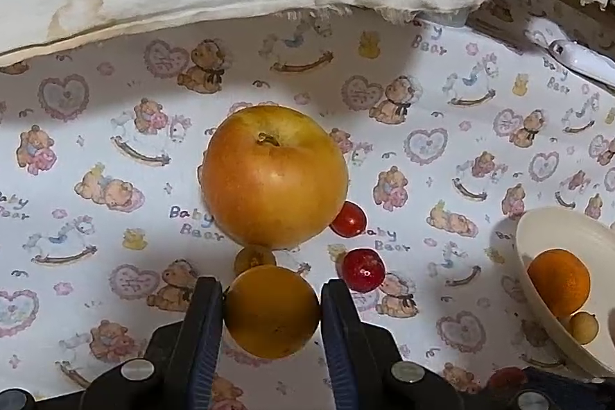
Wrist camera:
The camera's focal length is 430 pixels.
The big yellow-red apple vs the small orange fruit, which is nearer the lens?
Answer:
small orange fruit
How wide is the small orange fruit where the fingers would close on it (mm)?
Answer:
28
